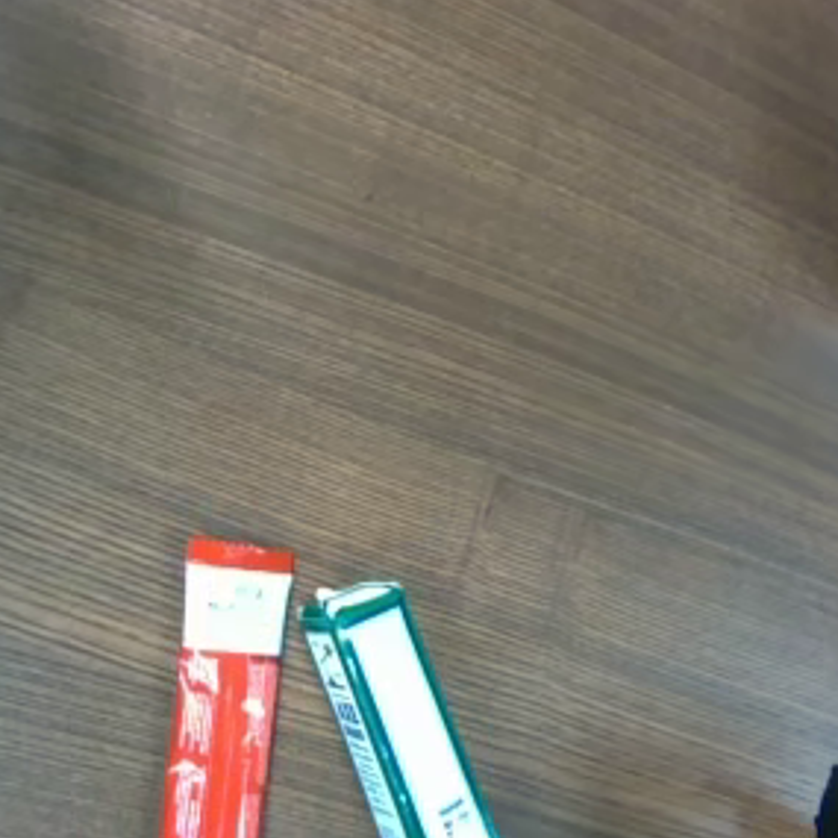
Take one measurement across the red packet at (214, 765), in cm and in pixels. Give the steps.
Actual size ≈ 2.8 cm
Edge pixels: (169, 761), (266, 771)
Size in pixels = √((266 - 169)² + (771 - 761)²) = 98 px
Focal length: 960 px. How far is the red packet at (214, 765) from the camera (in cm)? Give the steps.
Depth = focal length × actual size / size in pixels = 960 × 2.8 / 98 = 27.4 cm
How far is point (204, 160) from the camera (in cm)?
31.4
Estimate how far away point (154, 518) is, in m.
0.292
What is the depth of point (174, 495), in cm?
29.5
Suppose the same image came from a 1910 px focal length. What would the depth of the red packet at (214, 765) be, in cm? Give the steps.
Depth = focal length × actual size / size in pixels = 1910 × 2.8 / 98 = 54.6 cm
